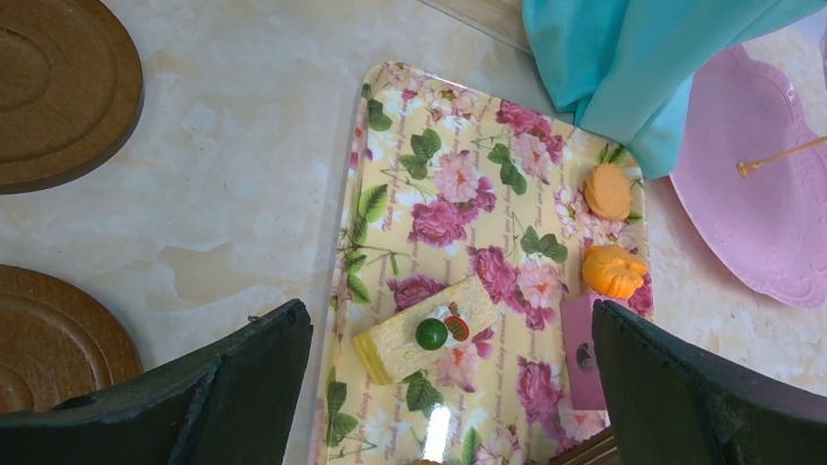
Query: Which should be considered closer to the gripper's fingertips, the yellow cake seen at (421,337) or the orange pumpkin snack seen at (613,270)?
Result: the yellow cake
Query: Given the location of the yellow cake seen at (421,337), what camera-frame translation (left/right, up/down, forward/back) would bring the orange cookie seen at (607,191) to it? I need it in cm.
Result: left 12.0 centimetres, down 7.8 centimetres and back 11.6 centimetres
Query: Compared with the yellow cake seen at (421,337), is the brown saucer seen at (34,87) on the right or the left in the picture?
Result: left
